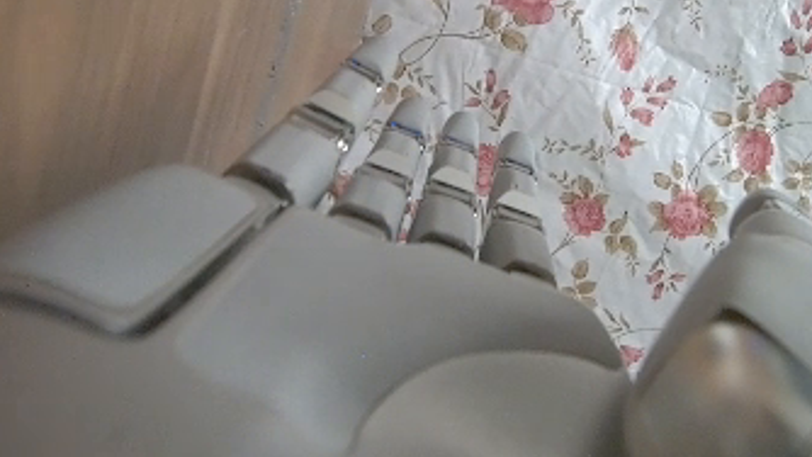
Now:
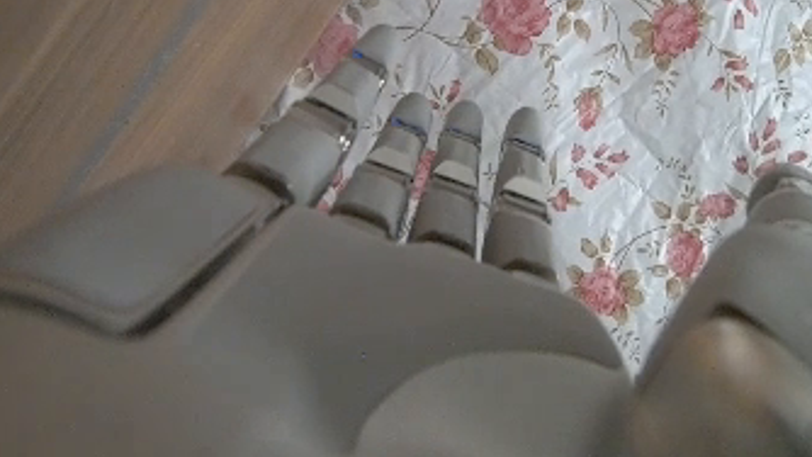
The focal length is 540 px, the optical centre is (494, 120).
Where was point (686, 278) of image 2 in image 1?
[760, 175]
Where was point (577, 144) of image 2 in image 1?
[624, 87]
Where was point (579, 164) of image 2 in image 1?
[632, 105]
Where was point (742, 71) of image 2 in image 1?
out of view
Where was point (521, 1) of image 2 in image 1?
out of view
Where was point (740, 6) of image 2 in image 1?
out of view
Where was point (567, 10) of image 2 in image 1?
out of view
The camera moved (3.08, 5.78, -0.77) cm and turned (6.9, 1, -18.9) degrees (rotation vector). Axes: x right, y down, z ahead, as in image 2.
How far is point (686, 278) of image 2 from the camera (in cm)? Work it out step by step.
In image 1: (760, 175)
Lens distortion: small, but non-square pixels can throw off triangulation
Estimated depth: about 62.5 cm
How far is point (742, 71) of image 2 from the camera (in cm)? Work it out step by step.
In image 1: out of view, so can't triangulate
Estimated depth: about 60.1 cm
